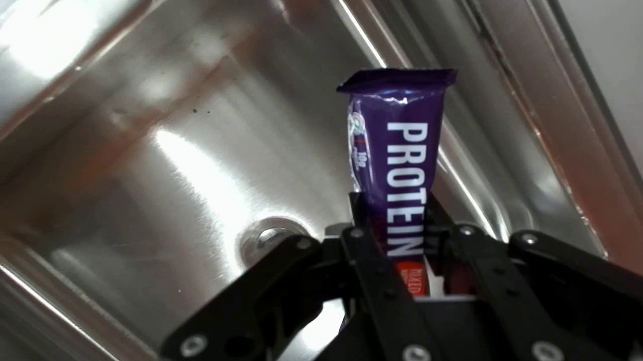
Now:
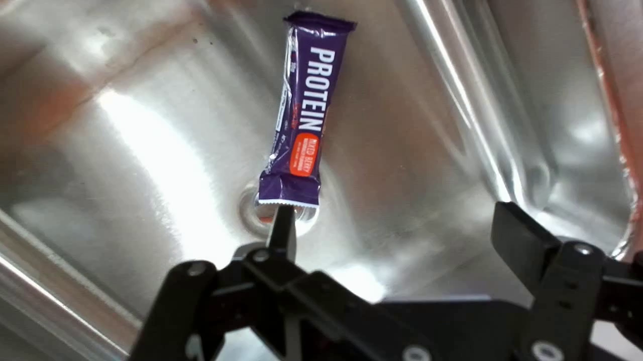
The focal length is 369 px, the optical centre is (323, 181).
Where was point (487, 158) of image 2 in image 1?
[470, 204]
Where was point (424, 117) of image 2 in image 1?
hidden
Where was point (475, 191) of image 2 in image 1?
hidden
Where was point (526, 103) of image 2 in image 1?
[498, 154]
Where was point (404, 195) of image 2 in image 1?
hidden
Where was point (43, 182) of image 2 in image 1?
[74, 233]
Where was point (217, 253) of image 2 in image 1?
hidden
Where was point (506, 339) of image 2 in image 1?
on the gripper
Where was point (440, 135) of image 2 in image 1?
hidden
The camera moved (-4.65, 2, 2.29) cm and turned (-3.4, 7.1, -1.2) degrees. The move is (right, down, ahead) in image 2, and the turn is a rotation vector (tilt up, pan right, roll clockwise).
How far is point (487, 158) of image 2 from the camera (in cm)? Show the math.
Same point in image 1: (470, 204)
Lens distortion: small
Without the rotation = (470, 204) rotated by (3.4, -7.1, 1.2) degrees = (419, 184)
Shift in x = 419 - 487 = -68 px
Pixels from centre = 419 - 323 = 96 px
Depth = (focal length * move right - pixels from centre * move ahead) / shift = (369 * (-4.65) - 96 * 2.29) / (-68) = (-1715.85 - 219.84) / (-68) = -1935.69 / (-68) = 28.5 cm
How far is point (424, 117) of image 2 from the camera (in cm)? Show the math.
Same point in image 1: hidden, so can't triangulate
Depth ≈ 26.5 cm
